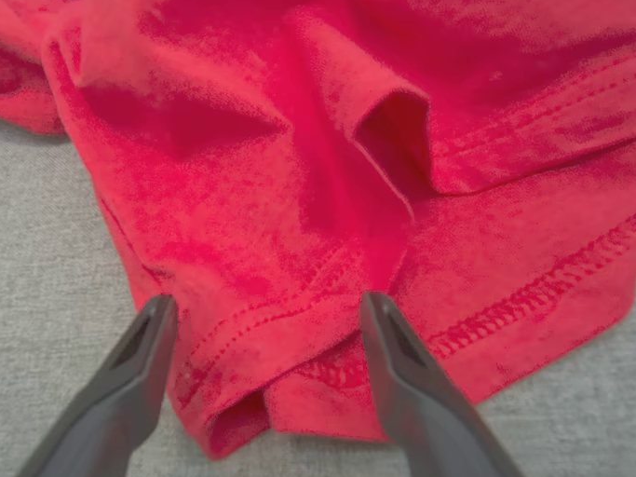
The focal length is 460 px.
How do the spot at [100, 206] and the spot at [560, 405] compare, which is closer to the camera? The spot at [560, 405].
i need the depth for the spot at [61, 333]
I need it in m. 0.116 meters.
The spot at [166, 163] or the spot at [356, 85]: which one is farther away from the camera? The spot at [166, 163].
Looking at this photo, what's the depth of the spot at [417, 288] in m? 0.114 meters.
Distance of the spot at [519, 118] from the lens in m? 0.120 meters.
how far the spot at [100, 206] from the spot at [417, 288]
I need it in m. 0.089 meters.
